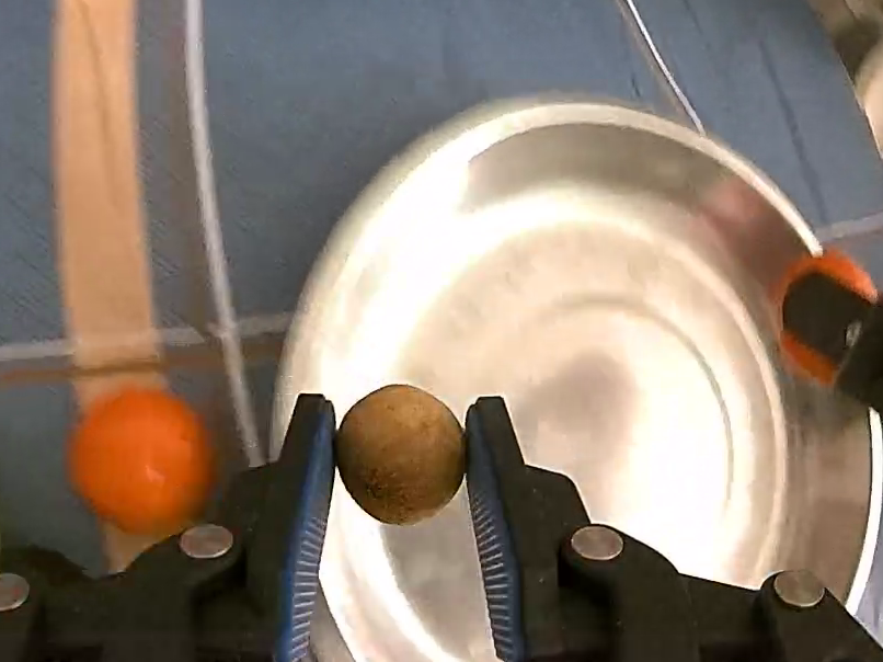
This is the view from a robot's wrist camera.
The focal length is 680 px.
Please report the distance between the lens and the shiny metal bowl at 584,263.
~23.1 centimeters
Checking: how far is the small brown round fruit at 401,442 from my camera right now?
~10.8 centimeters
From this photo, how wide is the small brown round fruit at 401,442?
~2.3 centimeters
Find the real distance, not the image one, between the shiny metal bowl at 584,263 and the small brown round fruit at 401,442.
~14.2 centimeters
